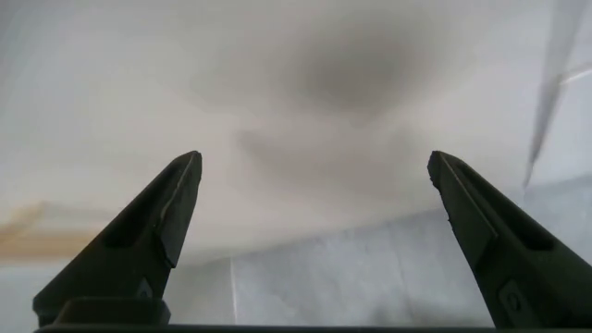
[request] What is the depth value of the point at x=413, y=304? Roughly is fine.
[reply] 66 cm.
